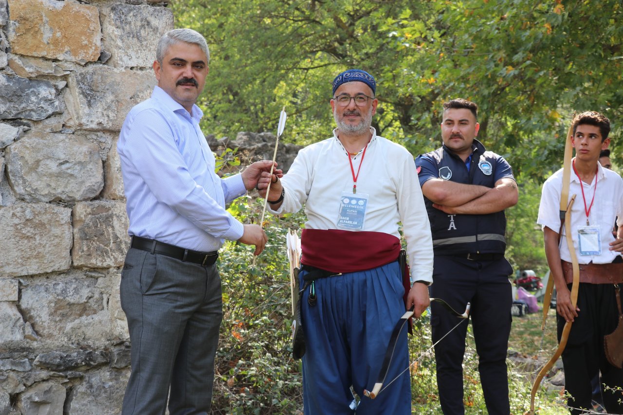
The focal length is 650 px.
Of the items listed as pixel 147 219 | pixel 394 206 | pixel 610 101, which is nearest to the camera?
pixel 147 219

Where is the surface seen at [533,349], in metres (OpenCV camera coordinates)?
(2.89, 1.85, 8.48)

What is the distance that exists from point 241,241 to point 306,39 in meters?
11.6

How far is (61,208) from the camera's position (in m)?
3.06

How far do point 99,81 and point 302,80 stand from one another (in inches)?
458

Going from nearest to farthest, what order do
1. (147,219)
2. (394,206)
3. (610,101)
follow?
(147,219) < (394,206) < (610,101)

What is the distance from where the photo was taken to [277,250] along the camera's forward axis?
476 centimetres

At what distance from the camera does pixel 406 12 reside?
8.72 meters

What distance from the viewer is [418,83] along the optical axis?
27.2 feet

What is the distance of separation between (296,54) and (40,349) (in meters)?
11.6

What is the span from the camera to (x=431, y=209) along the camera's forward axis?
3975mm

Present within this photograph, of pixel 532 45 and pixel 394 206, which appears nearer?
pixel 394 206

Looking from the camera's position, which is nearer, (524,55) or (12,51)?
(12,51)

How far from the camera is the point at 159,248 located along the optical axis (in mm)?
2674

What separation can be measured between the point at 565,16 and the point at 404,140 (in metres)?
2.82

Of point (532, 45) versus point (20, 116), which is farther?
point (532, 45)

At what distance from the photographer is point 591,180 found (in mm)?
4211

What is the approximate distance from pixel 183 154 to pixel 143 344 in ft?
2.64

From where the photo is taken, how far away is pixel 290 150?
370 inches

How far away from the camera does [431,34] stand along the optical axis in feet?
28.1

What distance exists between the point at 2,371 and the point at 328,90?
1166 cm

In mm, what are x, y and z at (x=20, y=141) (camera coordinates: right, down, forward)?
(-1328, -302, 2967)

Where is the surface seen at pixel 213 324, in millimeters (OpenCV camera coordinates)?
(-441, 525, 2920)
